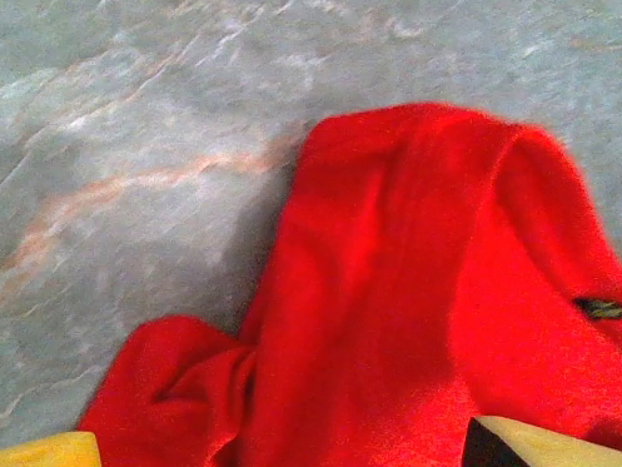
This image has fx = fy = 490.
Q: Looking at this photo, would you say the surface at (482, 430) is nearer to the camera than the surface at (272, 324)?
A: Yes.
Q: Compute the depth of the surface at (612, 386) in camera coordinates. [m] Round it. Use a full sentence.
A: The z-distance from the camera to the surface at (612, 386) is 0.16 m.
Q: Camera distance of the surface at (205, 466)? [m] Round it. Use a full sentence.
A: The camera is separated from the surface at (205, 466) by 0.12 m.
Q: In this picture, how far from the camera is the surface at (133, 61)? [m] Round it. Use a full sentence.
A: From the viewpoint of this photo, the surface at (133, 61) is 0.12 m away.
